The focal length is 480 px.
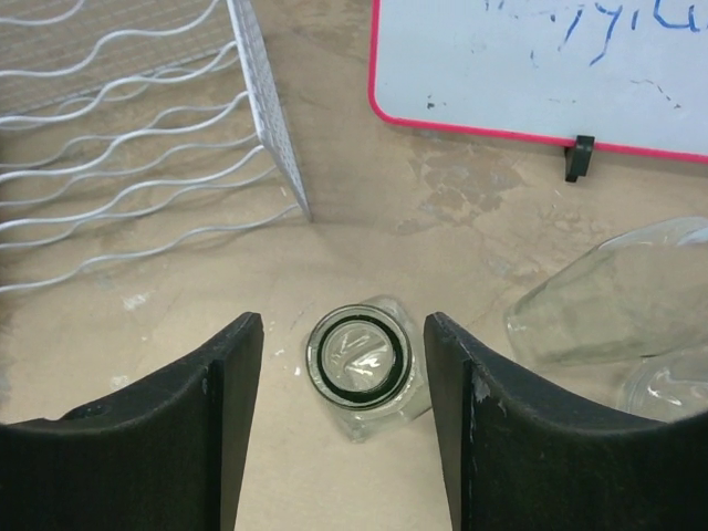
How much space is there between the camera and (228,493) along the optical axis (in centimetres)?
10.6

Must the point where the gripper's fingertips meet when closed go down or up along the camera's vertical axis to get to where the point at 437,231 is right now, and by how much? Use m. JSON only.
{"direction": "up", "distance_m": 0.046}

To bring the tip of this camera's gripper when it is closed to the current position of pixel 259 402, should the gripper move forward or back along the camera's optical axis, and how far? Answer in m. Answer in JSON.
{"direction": "forward", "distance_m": 0.234}

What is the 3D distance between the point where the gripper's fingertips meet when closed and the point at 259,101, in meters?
0.20

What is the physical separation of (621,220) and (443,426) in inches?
13.58

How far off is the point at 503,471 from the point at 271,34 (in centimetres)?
48.3

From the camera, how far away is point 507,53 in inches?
14.28

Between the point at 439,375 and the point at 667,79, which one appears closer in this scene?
the point at 439,375

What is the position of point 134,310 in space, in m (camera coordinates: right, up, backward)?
(-0.190, -0.039, -0.411)

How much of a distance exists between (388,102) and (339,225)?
0.363 ft

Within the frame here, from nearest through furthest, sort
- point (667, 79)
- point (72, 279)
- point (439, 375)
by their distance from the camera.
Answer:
point (439, 375) → point (667, 79) → point (72, 279)

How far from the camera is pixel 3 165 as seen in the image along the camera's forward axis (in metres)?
0.45

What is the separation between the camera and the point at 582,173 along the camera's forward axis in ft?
1.26

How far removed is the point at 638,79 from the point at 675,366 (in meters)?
0.22

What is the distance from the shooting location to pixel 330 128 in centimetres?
43.9

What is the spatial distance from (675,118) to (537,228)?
126 millimetres

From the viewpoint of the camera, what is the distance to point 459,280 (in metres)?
0.40

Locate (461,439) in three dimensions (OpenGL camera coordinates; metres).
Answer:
(0.023, -0.038, -0.103)

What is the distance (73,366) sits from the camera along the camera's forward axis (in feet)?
1.32

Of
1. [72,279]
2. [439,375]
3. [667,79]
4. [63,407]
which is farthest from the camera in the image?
[72,279]

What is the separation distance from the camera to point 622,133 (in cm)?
37.5

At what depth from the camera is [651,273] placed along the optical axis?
0.19 meters

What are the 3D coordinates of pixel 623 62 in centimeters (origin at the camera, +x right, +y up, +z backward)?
(19.4, 14.6, -34.8)

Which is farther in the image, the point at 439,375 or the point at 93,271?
the point at 93,271

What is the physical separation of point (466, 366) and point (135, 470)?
0.07 meters

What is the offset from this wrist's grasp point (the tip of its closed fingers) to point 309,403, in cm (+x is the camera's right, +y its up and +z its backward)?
(-3.3, -9.2, -23.2)

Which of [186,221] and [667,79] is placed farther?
[186,221]
